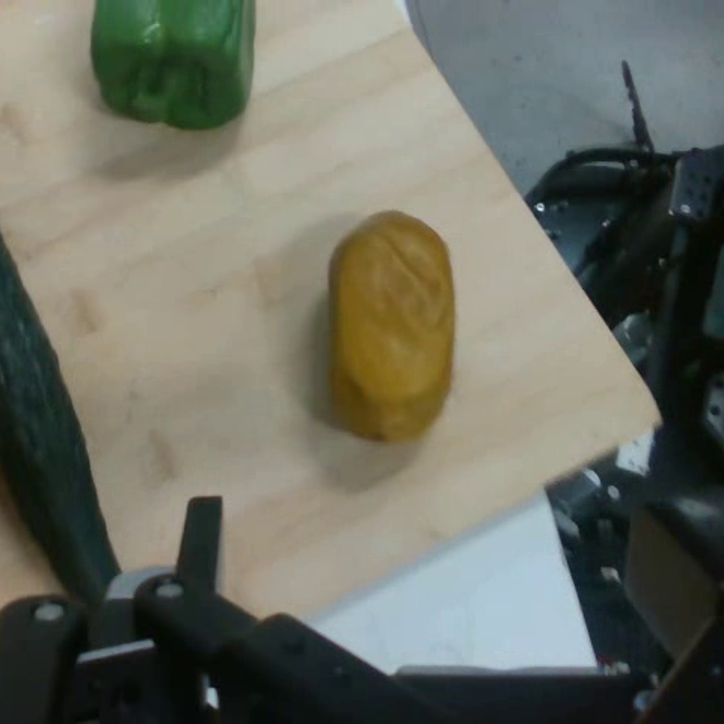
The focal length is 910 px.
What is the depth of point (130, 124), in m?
0.414
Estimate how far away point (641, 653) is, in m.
0.704
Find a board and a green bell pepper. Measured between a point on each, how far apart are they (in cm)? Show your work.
Board: pixel (240, 228), depth ~ 40.0 cm
Green bell pepper: pixel (172, 58), depth ~ 36.7 cm
Difference across the image ~ 6.9 cm
Depth difference = 40.0 - 36.7 = 3.3 cm
Distance = sqrt(difference across the image**2 + depth difference**2) = sqrt(6.9**2 + 3.3**2) = 7.6 cm
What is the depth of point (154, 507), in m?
0.365
